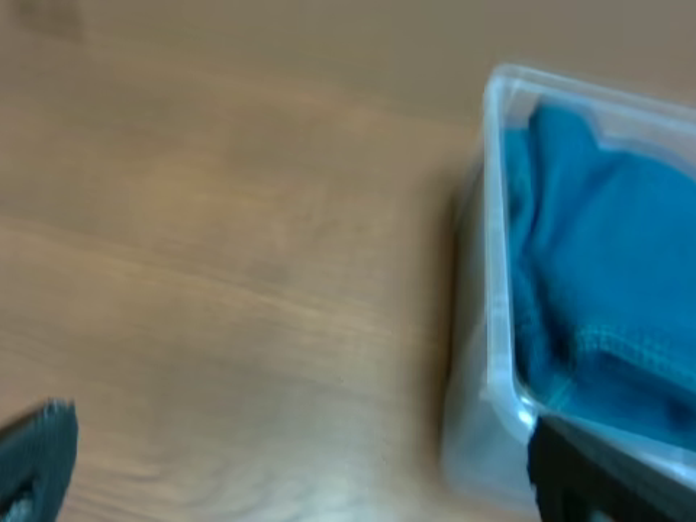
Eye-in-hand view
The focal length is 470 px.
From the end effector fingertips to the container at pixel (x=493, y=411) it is 8 inches.
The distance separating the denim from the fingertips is 13 inches.
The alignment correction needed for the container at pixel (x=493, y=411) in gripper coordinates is 4 inches right and 5 inches down.
